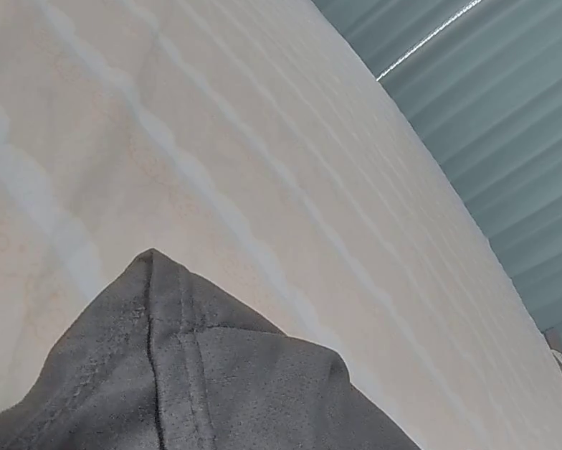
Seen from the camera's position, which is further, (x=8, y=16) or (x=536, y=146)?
(x=536, y=146)

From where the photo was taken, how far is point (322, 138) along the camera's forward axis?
1.149ft

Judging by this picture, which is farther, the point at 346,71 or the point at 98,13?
the point at 346,71

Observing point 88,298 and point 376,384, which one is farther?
point 376,384

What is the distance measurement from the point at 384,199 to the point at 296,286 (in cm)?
23.8

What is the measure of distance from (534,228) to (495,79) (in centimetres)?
59.7

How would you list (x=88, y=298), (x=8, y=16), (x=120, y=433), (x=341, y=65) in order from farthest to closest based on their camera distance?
(x=341, y=65)
(x=8, y=16)
(x=88, y=298)
(x=120, y=433)

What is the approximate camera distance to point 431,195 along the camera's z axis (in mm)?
649

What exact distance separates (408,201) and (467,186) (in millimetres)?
1067

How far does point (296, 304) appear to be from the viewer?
0.589 ft

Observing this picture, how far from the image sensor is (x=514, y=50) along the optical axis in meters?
1.153

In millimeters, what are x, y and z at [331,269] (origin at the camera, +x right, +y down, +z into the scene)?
(31, 27, 225)

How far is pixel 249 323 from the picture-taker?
0.136 m

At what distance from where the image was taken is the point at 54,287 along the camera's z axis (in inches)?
3.89

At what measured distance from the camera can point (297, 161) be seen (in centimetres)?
27.5

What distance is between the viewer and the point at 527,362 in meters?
0.623

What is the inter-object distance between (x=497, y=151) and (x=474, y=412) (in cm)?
128.0

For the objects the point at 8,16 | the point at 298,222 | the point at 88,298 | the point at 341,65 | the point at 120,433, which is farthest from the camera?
the point at 341,65

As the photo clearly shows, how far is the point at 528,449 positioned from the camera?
36.0 centimetres

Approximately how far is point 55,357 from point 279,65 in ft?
1.206

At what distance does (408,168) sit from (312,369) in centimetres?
56.6

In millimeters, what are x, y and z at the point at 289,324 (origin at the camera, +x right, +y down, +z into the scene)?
(4, 46, 167)

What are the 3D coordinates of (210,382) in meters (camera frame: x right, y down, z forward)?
(-0.022, 0.048, 0.107)
